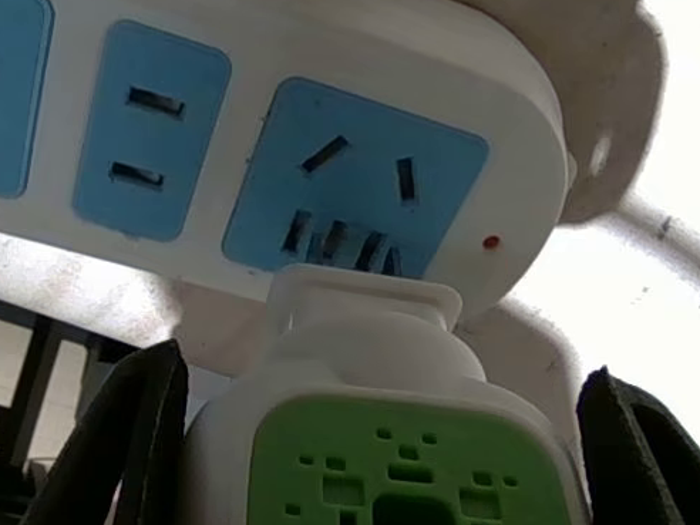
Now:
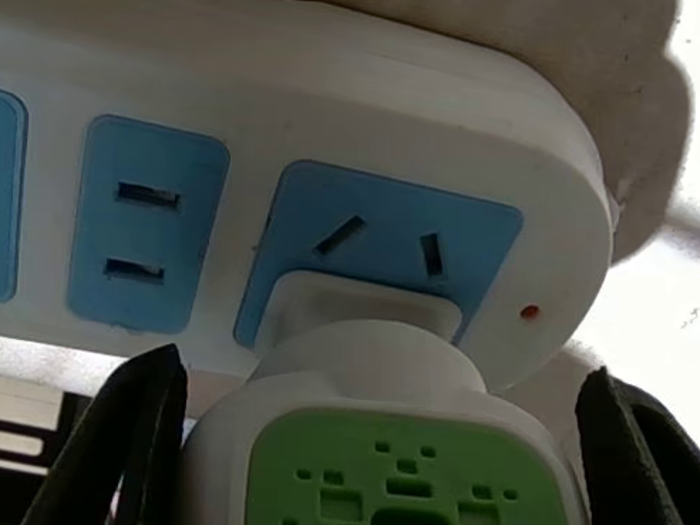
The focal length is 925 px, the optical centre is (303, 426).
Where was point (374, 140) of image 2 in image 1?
[365, 69]
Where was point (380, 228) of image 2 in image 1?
[361, 149]
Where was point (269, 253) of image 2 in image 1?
[260, 167]
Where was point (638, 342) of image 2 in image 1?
[594, 310]
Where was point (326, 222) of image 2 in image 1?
[313, 140]
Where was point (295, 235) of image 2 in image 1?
[284, 150]
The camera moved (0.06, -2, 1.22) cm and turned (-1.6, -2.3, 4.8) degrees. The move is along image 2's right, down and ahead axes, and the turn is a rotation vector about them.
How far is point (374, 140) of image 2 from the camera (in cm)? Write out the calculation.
Match in image 1: (365, 69)
Lens distortion: small
Corrected for the turn = (365, 69) rotated by (1.6, 2.3, -4.8) degrees = (372, 32)
Disparity in y = 32 - 140 = -108 px
Pixels from centre = 32 - 426 = -394 px
Depth = (focal length × move down - pixels from centre × move ahead) / disparity = (925 × (-2) - (-394) × 1.22) / (-108) = (-1850 - (-480.68)) / (-108) = -1369.32 / (-108) = 12.7 cm
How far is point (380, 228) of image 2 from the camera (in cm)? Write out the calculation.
Match in image 1: (361, 149)
Lens distortion: small
Corrected for the turn = (361, 149) rotated by (1.6, 2.3, -4.8) degrees = (374, 114)
Disparity in y = 114 - 228 = -114 px
Pixels from centre = 114 - 426 = -312 px
Depth = (focal length × move down - pixels from centre × move ahead) / disparity = (925 × (-2) - (-312) × 1.22) / (-114) = (-1850 - (-380.64)) / (-114) = -1469.36 / (-114) = 12.9 cm
